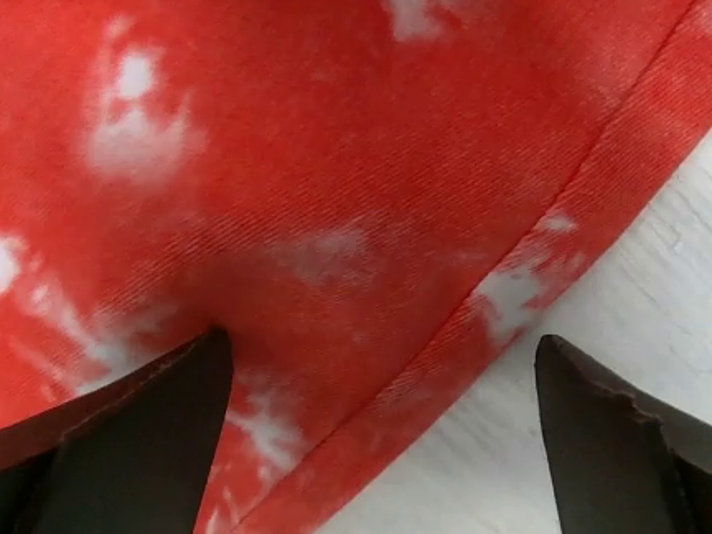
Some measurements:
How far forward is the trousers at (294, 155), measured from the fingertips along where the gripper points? 0.7 in.
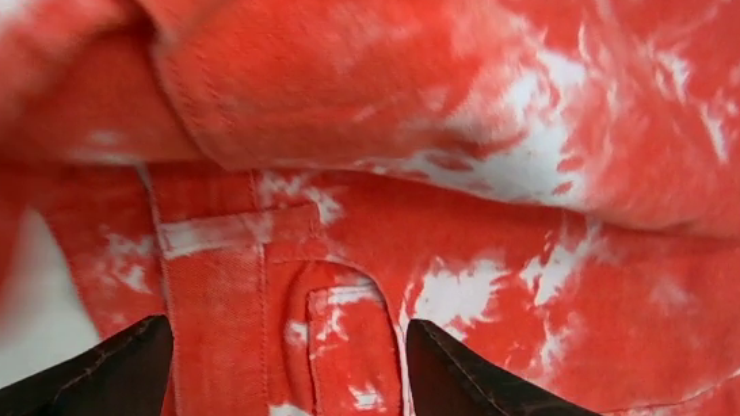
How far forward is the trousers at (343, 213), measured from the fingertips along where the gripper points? 3.0 in.
